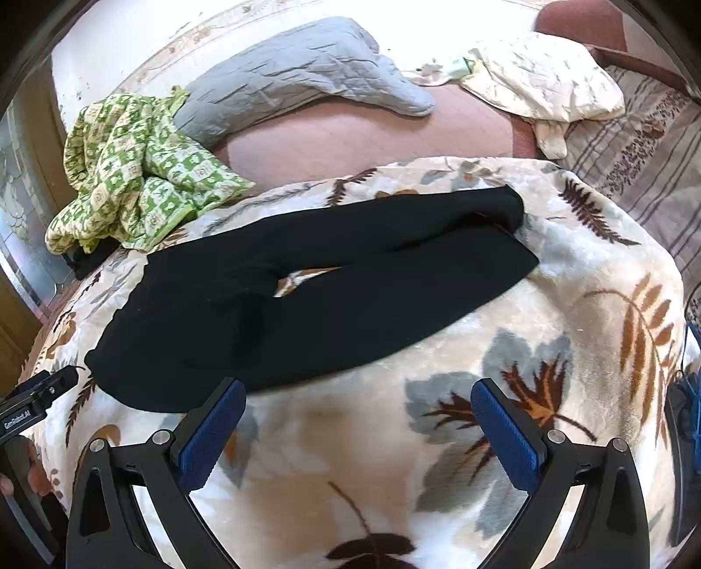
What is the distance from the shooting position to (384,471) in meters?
0.14

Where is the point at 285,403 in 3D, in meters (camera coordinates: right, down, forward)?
(-0.054, 0.076, 0.187)

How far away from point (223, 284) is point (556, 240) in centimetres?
34.7

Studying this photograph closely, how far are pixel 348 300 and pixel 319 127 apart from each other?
1.404 feet

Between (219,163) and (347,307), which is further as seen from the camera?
(219,163)

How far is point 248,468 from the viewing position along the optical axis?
15.2cm

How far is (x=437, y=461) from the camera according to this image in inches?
5.50

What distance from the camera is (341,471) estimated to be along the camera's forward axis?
0.479 feet

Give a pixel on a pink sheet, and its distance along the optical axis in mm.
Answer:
(351, 136), 467 mm

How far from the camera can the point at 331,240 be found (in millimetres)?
297

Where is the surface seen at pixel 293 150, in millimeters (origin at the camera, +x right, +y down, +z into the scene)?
(-134, -316, 490)

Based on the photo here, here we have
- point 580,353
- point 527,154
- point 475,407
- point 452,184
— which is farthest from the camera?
point 527,154

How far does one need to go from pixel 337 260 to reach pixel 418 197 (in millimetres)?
135

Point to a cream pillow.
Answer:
[543, 79]

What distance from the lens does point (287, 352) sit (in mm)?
202

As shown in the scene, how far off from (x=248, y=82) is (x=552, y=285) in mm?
589

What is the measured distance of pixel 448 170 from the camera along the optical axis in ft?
1.33

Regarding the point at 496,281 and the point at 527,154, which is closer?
the point at 496,281

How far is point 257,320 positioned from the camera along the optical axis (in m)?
0.23
